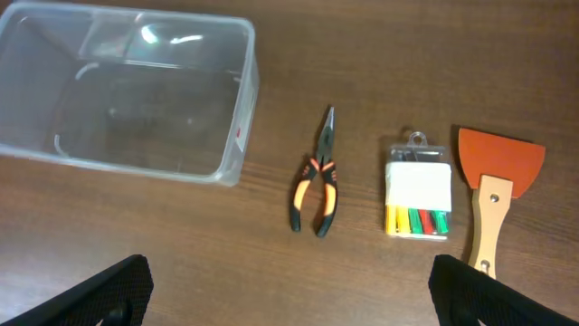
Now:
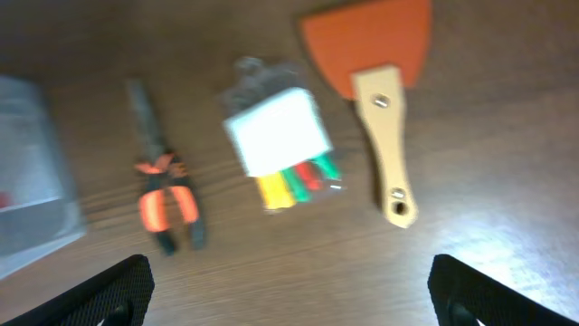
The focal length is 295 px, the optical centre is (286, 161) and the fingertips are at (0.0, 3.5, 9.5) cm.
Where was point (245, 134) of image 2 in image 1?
[399, 176]
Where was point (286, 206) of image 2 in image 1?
[400, 236]
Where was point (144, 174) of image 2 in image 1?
[313, 167]
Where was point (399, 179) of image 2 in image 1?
[489, 255]
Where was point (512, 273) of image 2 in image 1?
out of view
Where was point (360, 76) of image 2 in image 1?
[485, 177]
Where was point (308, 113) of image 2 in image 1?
[448, 183]
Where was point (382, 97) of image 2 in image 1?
[495, 196]
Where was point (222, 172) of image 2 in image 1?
[359, 193]
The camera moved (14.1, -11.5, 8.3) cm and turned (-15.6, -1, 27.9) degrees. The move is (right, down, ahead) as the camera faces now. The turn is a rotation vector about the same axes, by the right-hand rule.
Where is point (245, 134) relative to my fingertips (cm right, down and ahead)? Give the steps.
Match in image 1: (399, 176)
Lens distortion: small
Corrected for the turn = (399, 176) rotated by (15.6, 1, -27.9) degrees = (384, 38)
Shift in x = 384 - 245 = 139 px
Pixels from centre = 384 - 286 = 98 px
Depth = (focal length · move right - pixels from centre · move ahead) / shift = (295 · 14.1 - 98 · 8.3) / 139 = (4159.5 - 813.4) / 139 = 3346.1 / 139 = 24.1 cm
Right of the camera = (x - centre x) · depth / focal length = (245 - 286) · 24.1 / 295 = -3.3 cm
Down from the camera = (y - centre y) · depth / focal length = (134 - 161) · 24.1 / 295 = -2.2 cm
From the fingertips = (right, down, depth) - fingertips = (-3.3, -2.2, 24.1) - (0.0, 3.5, 9.5) = (-3.3, -5.7, 14.6) cm
Between the fingers? no
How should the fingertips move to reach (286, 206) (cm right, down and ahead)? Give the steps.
Match in image 1: (400, 236)
Lens distortion: small
Corrected for the turn = (400, 236) rotated by (15.6, 1, -27.9) degrees = (408, 95)
Shift in x = 408 - 286 = 122 px
Pixels from centre = 408 - 286 = 122 px
Depth = (focal length · move right - pixels from centre · move ahead) / shift = (295 · 14.1 - 122 · 8.3) / 122 = (4159.5 - 1012.6) / 122 = 3146.9 / 122 = 25.8 cm
Right of the camera = (x - centre x) · depth / focal length = (286 - 286) · 25.8 / 295 = 0.0 cm
Down from the camera = (y - centre y) · depth / focal length = (206 - 161) · 25.8 / 295 = 3.9 cm
From the fingertips = (right, down, depth) - fingertips = (0.0, 3.9, 25.8) - (0.0, 3.5, 9.5) = (0.0, 0.4, 16.3) cm
Between the fingers? no
